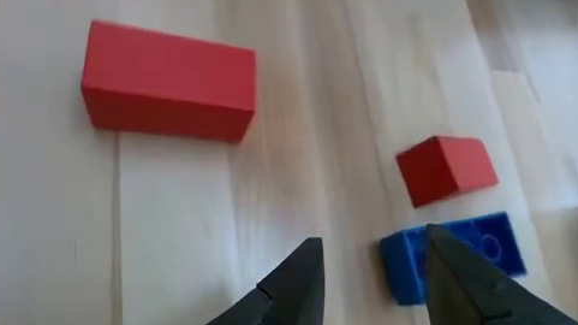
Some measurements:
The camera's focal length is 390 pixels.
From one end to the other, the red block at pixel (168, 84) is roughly 5.9cm.
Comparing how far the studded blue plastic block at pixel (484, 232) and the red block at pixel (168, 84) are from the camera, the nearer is the red block.
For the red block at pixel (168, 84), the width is 3.8cm.
